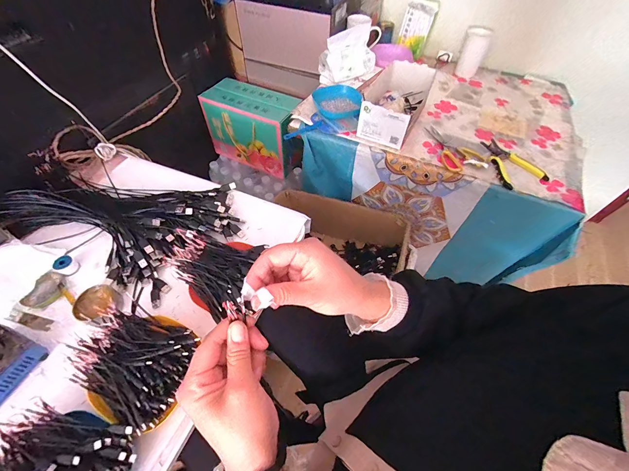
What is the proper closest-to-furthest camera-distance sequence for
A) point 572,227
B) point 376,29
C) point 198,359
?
point 198,359, point 572,227, point 376,29

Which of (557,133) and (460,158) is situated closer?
(460,158)

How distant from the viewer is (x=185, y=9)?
0.815 meters

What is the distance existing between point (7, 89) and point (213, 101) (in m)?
0.512

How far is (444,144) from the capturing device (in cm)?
72.0

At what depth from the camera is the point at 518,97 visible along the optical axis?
85.0 cm

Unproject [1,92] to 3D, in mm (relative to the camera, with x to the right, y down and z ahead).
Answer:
(-593, -271, 532)

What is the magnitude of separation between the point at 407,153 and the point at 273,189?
539 mm

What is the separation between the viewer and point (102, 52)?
65.3cm

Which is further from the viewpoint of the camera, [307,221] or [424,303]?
[307,221]

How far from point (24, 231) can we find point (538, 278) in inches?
65.04

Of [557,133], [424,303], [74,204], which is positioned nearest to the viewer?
[424,303]

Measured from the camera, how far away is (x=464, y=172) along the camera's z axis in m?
0.662

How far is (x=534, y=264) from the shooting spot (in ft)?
2.403

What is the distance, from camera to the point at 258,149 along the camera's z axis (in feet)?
3.308

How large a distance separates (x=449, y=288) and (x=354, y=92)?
66.8 centimetres

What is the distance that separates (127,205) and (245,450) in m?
0.521

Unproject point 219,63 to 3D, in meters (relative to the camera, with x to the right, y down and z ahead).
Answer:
(-0.334, -0.605, 0.987)

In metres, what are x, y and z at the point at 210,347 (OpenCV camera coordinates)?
(-0.091, 0.098, 0.244)

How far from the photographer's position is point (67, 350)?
392 mm

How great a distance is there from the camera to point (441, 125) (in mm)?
774

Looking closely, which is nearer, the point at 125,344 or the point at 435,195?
the point at 125,344

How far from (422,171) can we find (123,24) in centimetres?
80.5
